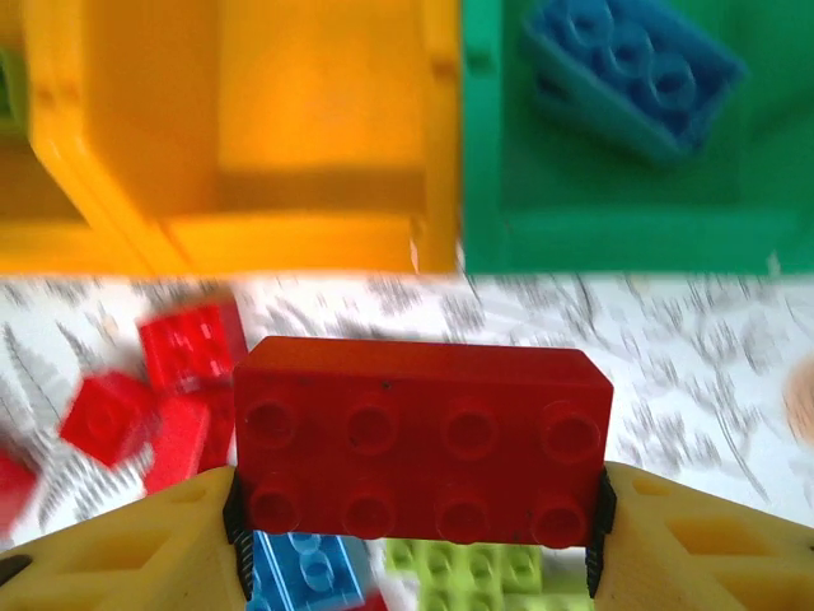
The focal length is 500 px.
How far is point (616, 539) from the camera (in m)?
0.080
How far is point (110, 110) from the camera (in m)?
0.157
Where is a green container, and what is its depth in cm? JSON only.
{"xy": [557, 200], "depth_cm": 20.2}
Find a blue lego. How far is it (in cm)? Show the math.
Pixel: (628, 70)
Endpoints: (526, 23), (720, 109)
Size in pixels = √((720 - 526)² + (109 - 23)²) = 212 px
Physical size ≈ 6.5 cm
Depth = focal length · physical size / size in pixels = 500 · 6.5 / 212 = 15.3 cm
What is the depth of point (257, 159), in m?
0.219
